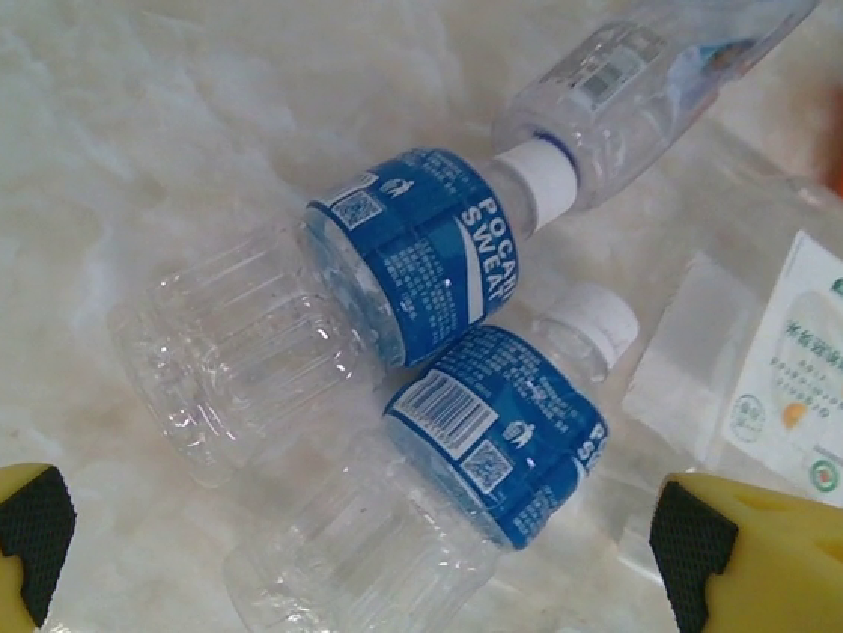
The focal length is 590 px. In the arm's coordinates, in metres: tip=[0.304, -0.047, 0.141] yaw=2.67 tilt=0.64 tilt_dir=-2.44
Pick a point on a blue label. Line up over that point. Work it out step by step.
Blue label: pixel (497, 412)
Going straight down, the gripper lands at: (260, 417)
Error right in the picture ≈ 0.063 m
Error up in the picture ≈ 0.006 m
Picture right, in the arm's axes = (cos(yaw), sin(yaw)) = (cos(2.67), sin(2.67)) = (-0.891, 0.454)
Picture up, in the arm's axes = (-sin(yaw), cos(yaw)) = (-0.454, -0.891)
Move = error right × picture right + error up × picture up = 0.063 × (-0.891, 0.454) + 0.006 × (-0.454, -0.891) = (-0.059, 0.023) m
Target = tip + move = (0.304, -0.047) + (-0.059, 0.023) = (0.245, -0.024) m
Length of the move = √((-0.059)² + 0.023²) = 0.063 m
Lined up to begin with (within 0.02 m)? 0.063 ≥ 0.02, so no
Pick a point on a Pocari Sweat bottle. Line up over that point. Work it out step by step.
Pocari Sweat bottle: pixel (483, 446)
Going straight down, the gripper lands at: (260, 417)
Error right in the picture ≈ 0.058 m
Error up in the picture ≈ -0.004 m
Picture right, in the arm's axes = (cos(yaw), sin(yaw)) = (cos(2.67), sin(2.67)) = (-0.891, 0.454)
Picture up, in the arm's axes = (-sin(yaw), cos(yaw)) = (-0.454, -0.891)
Move = error right × picture right + error up × picture up = 0.058 × (-0.891, 0.454) + (-0.004) × (-0.454, -0.891) = (-0.050, 0.030) m
Target = tip + move = (0.304, -0.047) + (-0.050, 0.030) = (0.254, -0.017) m
Length of the move = √((-0.050)² + 0.030²) = 0.058 m
Lined up to begin with (within 0.02 m)? 0.058 ≥ 0.02, so no
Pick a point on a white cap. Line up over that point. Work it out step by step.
White cap: pixel (541, 165)
Going straight down, the gripper lands at: (260, 417)
Error right in the picture ≈ 0.089 m
Error up in the picture ≈ 0.089 m
Picture right, in the arm's axes = (cos(yaw), sin(yaw)) = (cos(2.67), sin(2.67)) = (-0.891, 0.454)
Picture up, in the arm's axes = (-sin(yaw), cos(yaw)) = (-0.454, -0.891)
Move = error right × picture right + error up × picture up = 0.089 × (-0.891, 0.454) + 0.089 × (-0.454, -0.891) = (-0.120, -0.039) m
Target = tip + move = (0.304, -0.047) + (-0.120, -0.039) = (0.184, -0.086) m
Length of the move = √((-0.120)² + (-0.039)²) = 0.126 m
Lined up to begin with (within 0.02 m)? 0.126 ≥ 0.02, so no
